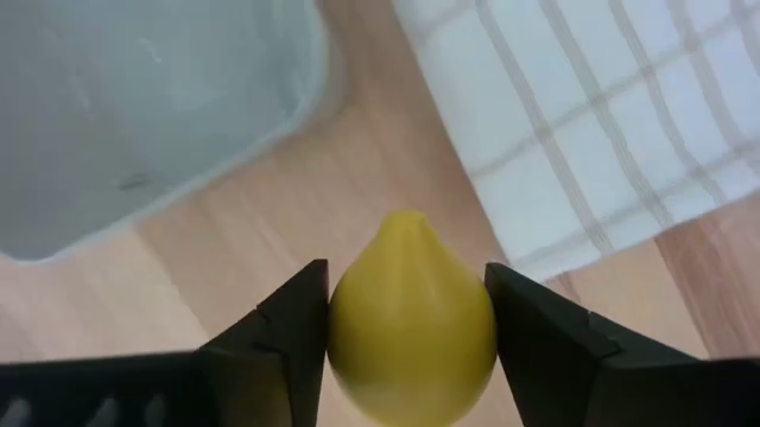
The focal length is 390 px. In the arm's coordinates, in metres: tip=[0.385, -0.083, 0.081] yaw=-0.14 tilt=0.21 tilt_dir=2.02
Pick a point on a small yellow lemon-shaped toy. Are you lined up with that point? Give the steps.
Small yellow lemon-shaped toy: pixel (411, 319)
Spot straight below the gripper: (418, 284)
Error right in the picture ≈ -0.001 m
Error up in the picture ≈ 0.003 m
Picture right, in the arm's axes = (cos(yaw), sin(yaw)) = (cos(-0.14), sin(-0.14)) = (0.990, -0.140)
Picture up, in the arm's axes = (-sin(yaw), cos(yaw)) = (0.140, 0.990)
Move = error right × picture right + error up × picture up = -0.001 × (0.990, -0.140) + 0.003 × (0.140, 0.990) = (-0.001, 0.003) m
Target = tip + move = (0.385, -0.083) + (-0.001, 0.003) = (0.384, -0.080) m
Distance to move = √((-0.001)² + 0.003²) = 0.003 m
Lined up (within 0.02 m)? 0.003 < 0.02, so yes
